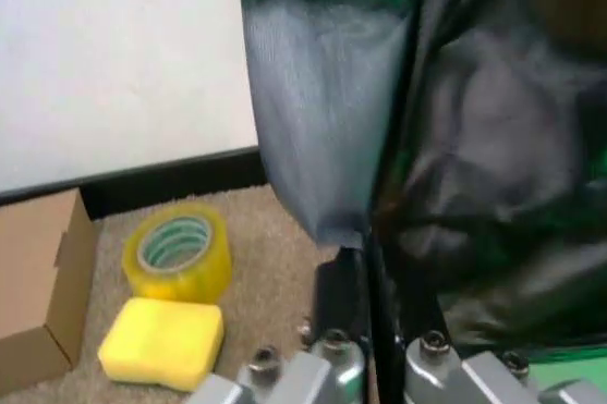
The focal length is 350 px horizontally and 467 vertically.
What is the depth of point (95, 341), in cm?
38.7
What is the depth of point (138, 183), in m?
0.52
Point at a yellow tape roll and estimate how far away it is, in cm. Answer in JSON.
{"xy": [180, 244], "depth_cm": 46.7}
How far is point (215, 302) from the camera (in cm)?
42.5
